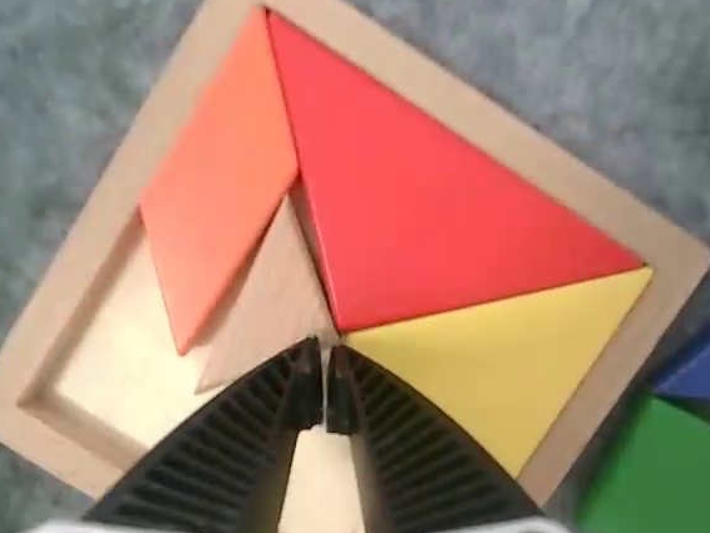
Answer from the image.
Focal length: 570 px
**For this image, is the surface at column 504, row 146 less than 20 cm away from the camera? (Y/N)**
Y

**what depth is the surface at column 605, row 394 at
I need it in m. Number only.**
0.127

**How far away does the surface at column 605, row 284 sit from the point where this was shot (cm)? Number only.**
12.4

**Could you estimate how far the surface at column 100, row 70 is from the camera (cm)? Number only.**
13.0

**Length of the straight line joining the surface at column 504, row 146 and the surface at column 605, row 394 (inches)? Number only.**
2.3

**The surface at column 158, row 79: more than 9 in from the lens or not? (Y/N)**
N

